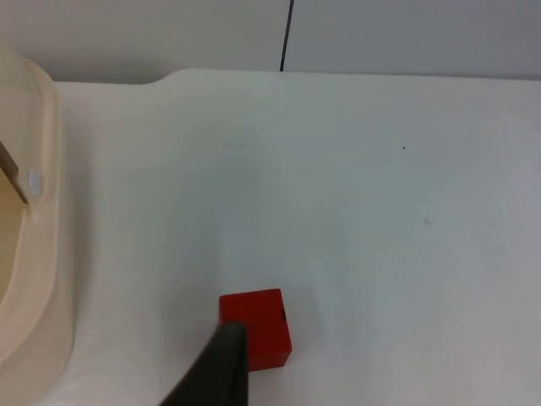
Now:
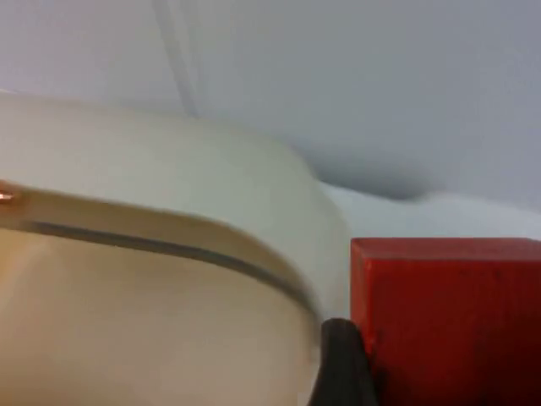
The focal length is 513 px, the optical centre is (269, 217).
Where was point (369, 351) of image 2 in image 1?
on the gripper
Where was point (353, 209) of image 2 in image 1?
[94, 107]
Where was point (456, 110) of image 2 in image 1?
out of view
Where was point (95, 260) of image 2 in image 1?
out of view
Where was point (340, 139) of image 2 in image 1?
[62, 41]
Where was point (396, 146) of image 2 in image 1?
[118, 38]
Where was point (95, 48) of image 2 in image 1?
out of view
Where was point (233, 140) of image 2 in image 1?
out of view
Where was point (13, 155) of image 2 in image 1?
out of view
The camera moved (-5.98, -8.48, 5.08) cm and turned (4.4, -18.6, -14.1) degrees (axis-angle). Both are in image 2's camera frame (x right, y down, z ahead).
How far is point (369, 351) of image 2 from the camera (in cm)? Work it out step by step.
Same point in image 1: it moves with the camera, so can't triangulate
Depth ≈ 10.0 cm
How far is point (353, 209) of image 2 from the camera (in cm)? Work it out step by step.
Same point in image 1: (94, 107)
Lens distortion: small
Corrected for the turn = (94, 107) rotated by (-4.4, 18.6, 14.1) degrees = (292, 135)
Parallax in y = 135 − 209 = -74 px
Pixels from centre = 135 − 217 = -82 px
Depth = (focal length × move down − pixels from centre × move ahead) / parallax = (513 × (-8.48) − (-82) × 5.08) / (-74) = (-4350.24 − (-416.56)) / (-74) = -3933.68 / (-74) = 53.2 cm
